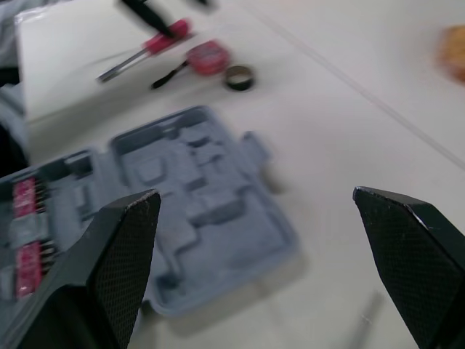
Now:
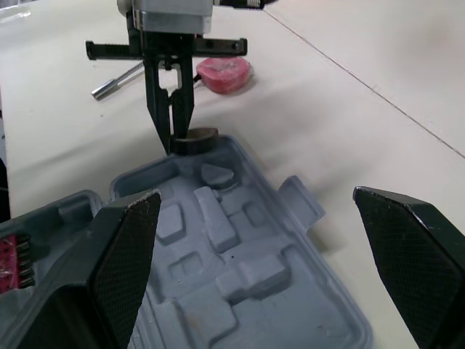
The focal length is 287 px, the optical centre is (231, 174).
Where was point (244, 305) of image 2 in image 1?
[206, 228]
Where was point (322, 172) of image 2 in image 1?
[280, 136]
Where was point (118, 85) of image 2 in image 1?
[119, 71]
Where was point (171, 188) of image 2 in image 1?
[156, 147]
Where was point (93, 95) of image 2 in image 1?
[99, 78]
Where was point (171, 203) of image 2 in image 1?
[155, 157]
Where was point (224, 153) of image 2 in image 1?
[200, 120]
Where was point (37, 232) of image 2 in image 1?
[49, 178]
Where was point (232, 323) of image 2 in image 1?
[195, 238]
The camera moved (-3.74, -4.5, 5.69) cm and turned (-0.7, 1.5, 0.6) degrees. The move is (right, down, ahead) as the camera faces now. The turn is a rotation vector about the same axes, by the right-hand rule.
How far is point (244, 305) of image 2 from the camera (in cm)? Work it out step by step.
Same point in image 1: (206, 228)
Lens distortion: small
Without the rotation = (206, 228) rotated by (0.7, -1.5, -0.6) degrees = (199, 225)
Disparity in y = 225 - 305 = -80 px
Pixels from centre = 225 - 174 = 51 px
Depth = (focal length * move down - pixels from centre * move ahead) / disparity = (287 * (-4.5) - 51 * 5.69) / (-80) = (-1291.5 - 290.19) / (-80) = -1581.69 / (-80) = 19.8 cm
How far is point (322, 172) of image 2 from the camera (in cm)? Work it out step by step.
Same point in image 1: (280, 136)
Lens distortion: small
Without the rotation = (280, 136) rotated by (0.7, -1.5, -0.6) degrees = (272, 132)
Disparity in x = 272 - 322 = -50 px
Pixels from centre = 272 - 231 = 41 px
Depth = (focal length * move right - pixels from centre * move ahead) / disparity = (287 * (-3.74) - 41 * 5.69) / (-50) = (-1073.38 - 233.29) / (-50) = -1306.67 / (-50) = 26.1 cm
